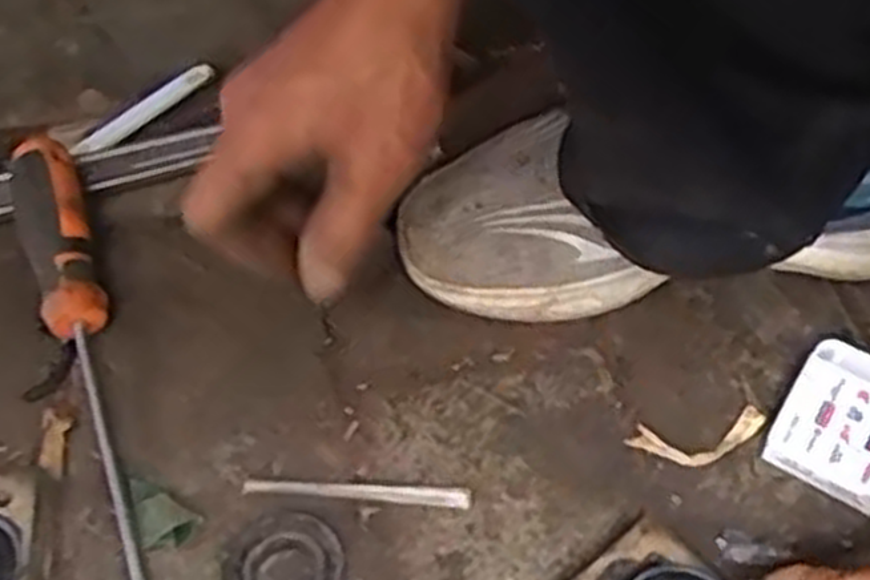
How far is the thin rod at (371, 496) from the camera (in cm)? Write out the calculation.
Opposite edges: (242, 489), (471, 499)
Physical span ≈ 9.5 cm
Span in pixels = √((471 - 242)² + (499 - 489)²) = 229 px
Focal length ≈ 1050 px
Depth = focal length × physical span / span in pixels = 1050 × 9.5 / 229 = 43.6 cm
